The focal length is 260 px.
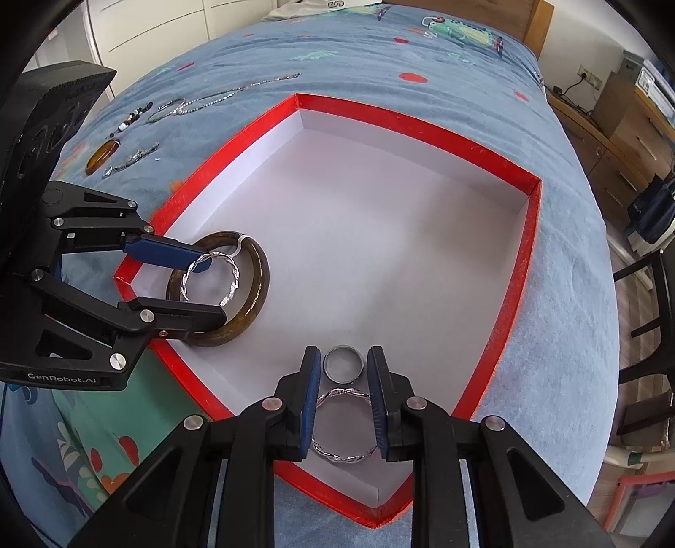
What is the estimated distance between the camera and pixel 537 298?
13.3cm

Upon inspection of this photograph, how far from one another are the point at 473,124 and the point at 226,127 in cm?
26.5

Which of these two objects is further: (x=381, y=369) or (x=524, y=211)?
(x=524, y=211)

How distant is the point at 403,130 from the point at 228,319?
0.553ft

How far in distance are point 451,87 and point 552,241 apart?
29.9 centimetres

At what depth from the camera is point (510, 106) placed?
0.288m

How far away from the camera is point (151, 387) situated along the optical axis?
0.366ft

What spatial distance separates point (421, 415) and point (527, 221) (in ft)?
0.414

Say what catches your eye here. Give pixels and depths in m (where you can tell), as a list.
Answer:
- plain silver ring (343, 363)
- silver bracelet (131, 160)
- brown bangle (253, 304)
- red-rimmed box (519, 295): 0.096 m
- amber bangle (101, 156)
- twisted silver bangle (211, 283)

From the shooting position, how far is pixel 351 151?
0.185 metres

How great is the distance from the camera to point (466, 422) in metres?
0.069

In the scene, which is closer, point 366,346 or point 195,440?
point 195,440

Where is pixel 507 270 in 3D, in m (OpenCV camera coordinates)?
(0.099, -0.010, 0.134)

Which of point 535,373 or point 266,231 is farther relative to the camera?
point 266,231

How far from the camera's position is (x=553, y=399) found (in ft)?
0.350

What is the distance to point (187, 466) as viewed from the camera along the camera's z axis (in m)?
0.047

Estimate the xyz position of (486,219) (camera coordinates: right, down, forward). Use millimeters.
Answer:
(97, -46, 153)

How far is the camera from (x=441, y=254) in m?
0.145
